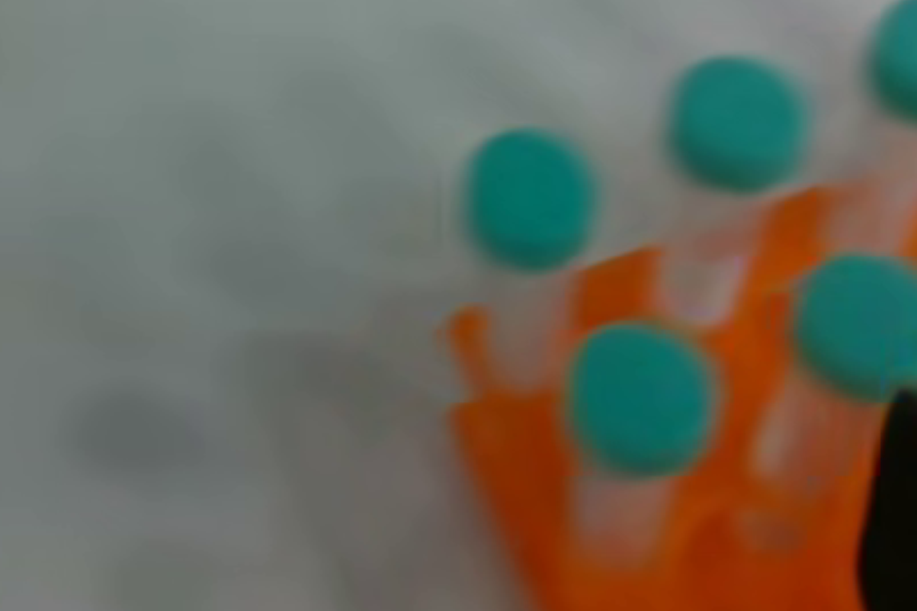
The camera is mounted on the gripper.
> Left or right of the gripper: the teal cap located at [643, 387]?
Right.
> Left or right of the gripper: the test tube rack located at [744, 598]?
Right.
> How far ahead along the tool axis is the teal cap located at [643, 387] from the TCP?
Approx. 2.8 in.
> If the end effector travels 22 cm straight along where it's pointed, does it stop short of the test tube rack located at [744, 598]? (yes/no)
No.
